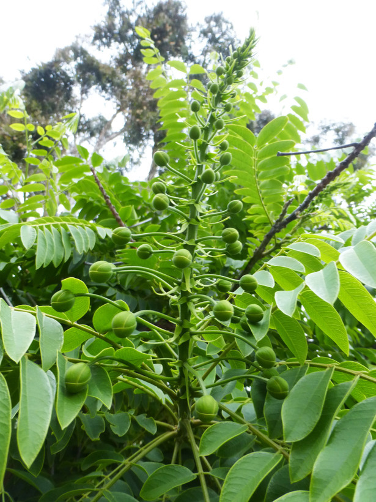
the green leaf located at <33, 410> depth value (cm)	32.3
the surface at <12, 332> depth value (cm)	35.9
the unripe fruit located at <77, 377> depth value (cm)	37.6
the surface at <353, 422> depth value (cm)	34.6
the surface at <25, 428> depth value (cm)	31.1
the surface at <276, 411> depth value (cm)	41.1
